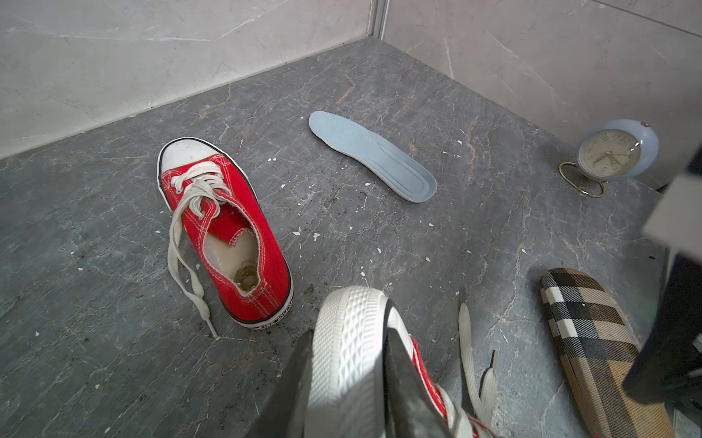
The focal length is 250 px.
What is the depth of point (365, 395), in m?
0.073
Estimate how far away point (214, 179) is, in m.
0.274
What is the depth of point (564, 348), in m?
0.247
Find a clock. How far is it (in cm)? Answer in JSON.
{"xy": [615, 149], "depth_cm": 36.7}
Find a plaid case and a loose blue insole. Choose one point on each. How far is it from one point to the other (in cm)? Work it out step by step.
Plaid case: pixel (592, 349), depth ≈ 23.4 cm
Loose blue insole: pixel (372, 154), depth ≈ 38.7 cm
Offset in the image plane ≈ 28.4 cm
Depth offset = 38.7 − 23.4 = 15.3 cm
Distance = √(offset in the image plane² + depth offset²) = √(28.4² + 15.3²) = 32.3 cm
